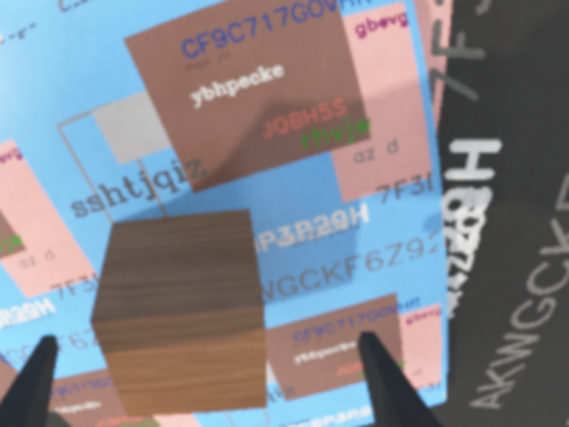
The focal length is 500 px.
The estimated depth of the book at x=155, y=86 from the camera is 12.0 cm.
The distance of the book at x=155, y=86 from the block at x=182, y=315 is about 5.7 cm.
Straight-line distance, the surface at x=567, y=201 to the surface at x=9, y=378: 24.4 cm.
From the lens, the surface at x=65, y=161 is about 12.7 cm away.
